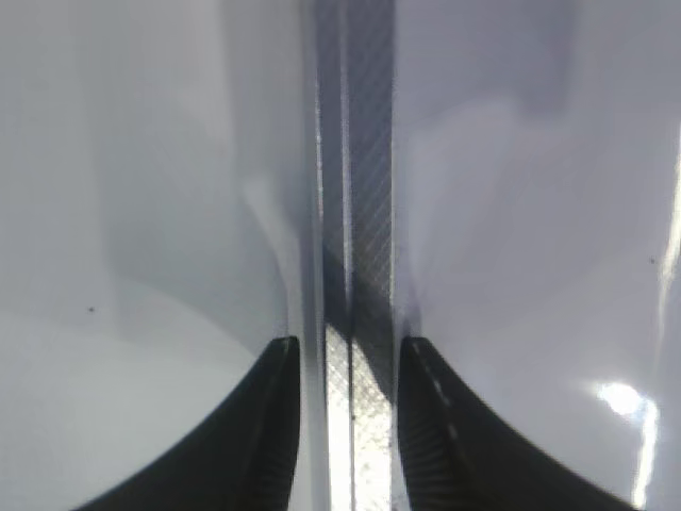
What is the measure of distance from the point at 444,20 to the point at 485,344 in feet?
0.271

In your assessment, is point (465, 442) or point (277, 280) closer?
point (465, 442)

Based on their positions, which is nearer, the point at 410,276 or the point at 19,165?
the point at 19,165

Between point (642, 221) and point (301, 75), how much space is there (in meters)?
0.097

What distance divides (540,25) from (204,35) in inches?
2.91

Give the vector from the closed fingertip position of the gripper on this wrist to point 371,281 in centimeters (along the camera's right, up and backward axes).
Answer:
(0.5, 2.4, -1.0)

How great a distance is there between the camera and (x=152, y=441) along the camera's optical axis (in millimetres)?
134

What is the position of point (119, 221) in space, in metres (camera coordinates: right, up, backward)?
(-0.049, 0.003, -0.116)

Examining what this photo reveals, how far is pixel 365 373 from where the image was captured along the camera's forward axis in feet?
0.441

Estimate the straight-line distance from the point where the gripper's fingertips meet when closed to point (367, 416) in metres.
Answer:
0.020

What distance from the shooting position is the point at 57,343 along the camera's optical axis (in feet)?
0.401

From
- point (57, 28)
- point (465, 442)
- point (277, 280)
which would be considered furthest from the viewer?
point (277, 280)

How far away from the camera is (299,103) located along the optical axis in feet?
0.378

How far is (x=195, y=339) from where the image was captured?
0.128 meters

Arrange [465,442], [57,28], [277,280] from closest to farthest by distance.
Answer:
1. [465,442]
2. [57,28]
3. [277,280]

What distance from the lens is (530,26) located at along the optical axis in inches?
4.68

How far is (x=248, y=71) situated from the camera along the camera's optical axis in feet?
0.366

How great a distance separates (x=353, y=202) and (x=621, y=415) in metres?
0.107

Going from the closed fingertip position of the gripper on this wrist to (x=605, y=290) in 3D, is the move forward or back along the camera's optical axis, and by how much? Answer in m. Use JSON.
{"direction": "forward", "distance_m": 0.024}

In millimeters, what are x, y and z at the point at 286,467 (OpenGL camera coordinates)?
(-10, -43, -98)

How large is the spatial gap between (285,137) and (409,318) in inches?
2.20

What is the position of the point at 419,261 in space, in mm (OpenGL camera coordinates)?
(20, -6, -131)

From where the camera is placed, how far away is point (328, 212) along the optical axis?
0.124 metres

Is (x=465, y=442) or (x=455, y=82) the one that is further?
(x=455, y=82)

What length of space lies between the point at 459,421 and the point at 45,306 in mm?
94

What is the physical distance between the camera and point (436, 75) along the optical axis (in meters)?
0.118

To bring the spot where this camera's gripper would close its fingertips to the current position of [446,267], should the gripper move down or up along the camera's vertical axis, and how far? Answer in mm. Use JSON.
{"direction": "up", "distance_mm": 28}
